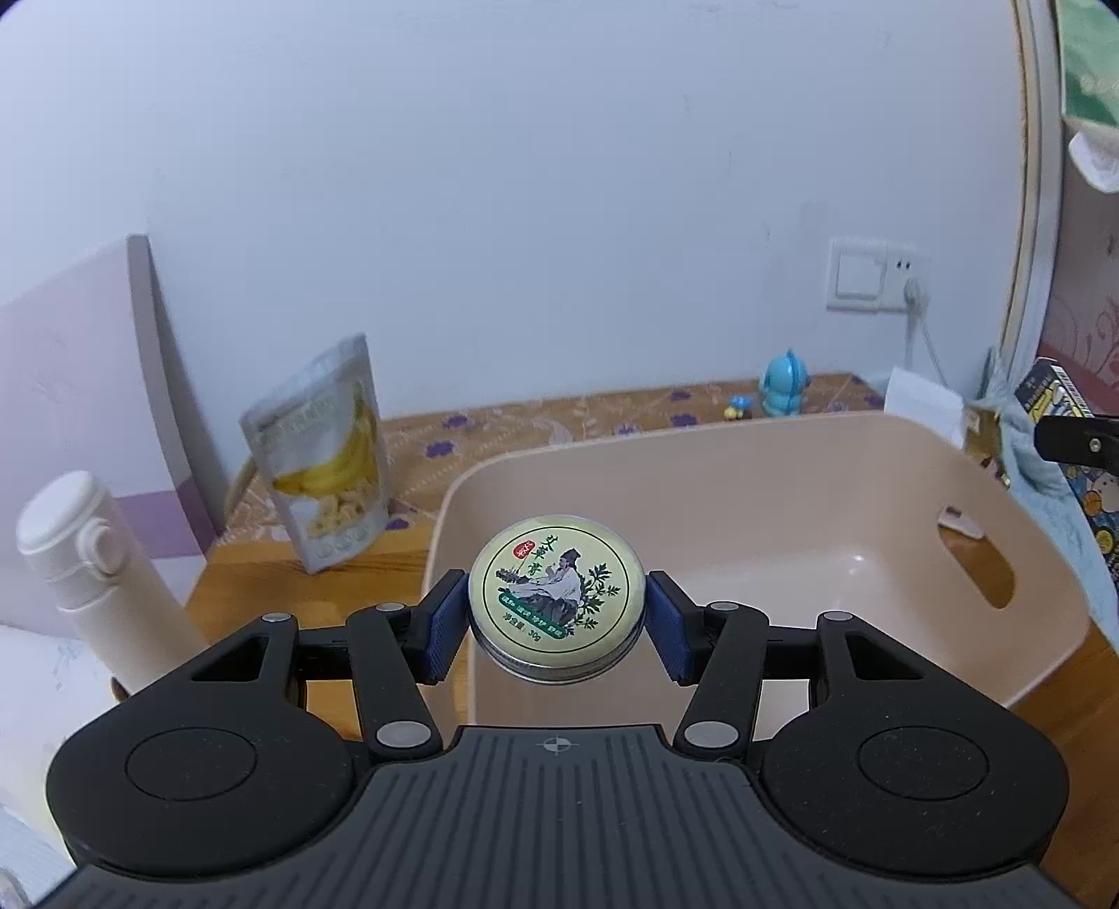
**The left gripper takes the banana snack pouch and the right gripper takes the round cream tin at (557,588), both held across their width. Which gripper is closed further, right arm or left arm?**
right arm

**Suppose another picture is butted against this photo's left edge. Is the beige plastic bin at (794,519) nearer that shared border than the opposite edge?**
no

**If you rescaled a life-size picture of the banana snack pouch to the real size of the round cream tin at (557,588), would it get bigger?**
no

